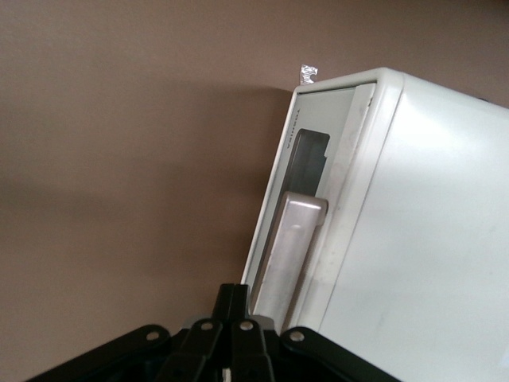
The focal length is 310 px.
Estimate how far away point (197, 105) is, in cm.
34.2
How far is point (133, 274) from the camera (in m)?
0.381
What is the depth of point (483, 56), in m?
0.389
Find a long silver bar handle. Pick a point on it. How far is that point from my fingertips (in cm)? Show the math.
Where the fingertips would meet: pixel (238, 296), depth ≈ 15.5 cm
Long silver bar handle: pixel (301, 212), depth ≈ 18.8 cm
Forward = object depth - fingertip depth = 18.8 - 15.5 = 3.3 cm
Right of the fingertips ≈ 3.6 cm
Down from the fingertips ≈ -4.0 cm
Total distance = √(forward² + right² + down²) = √(3.3² + 3.6² + (-4.0)²) = 6.3 cm
